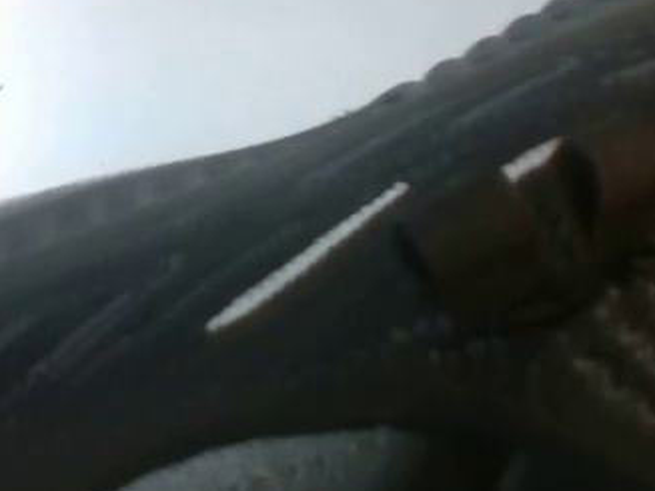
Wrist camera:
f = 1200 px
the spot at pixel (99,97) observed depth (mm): 413
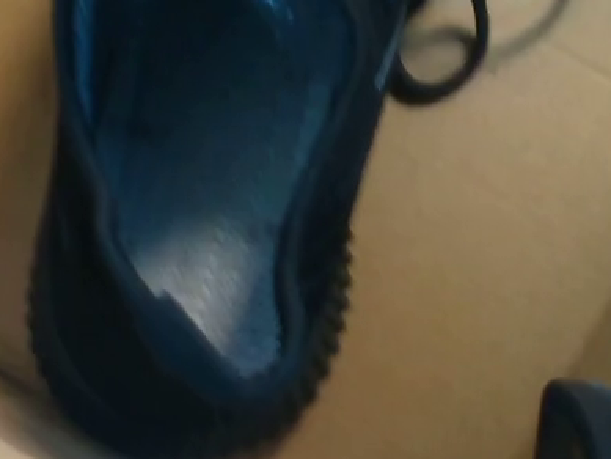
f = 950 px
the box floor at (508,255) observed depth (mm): 271
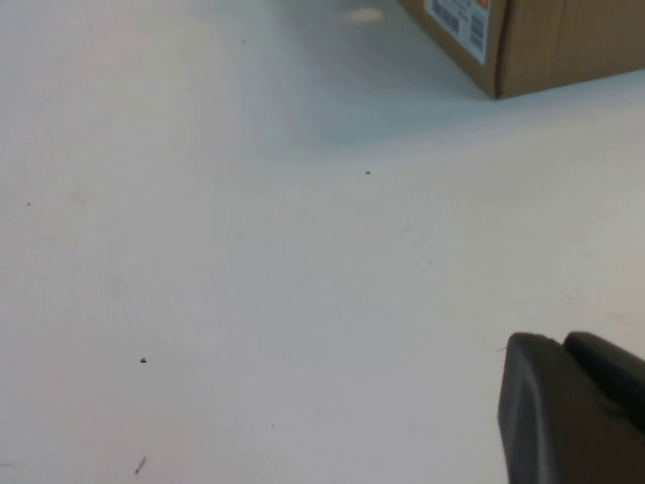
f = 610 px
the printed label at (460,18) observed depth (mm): 430
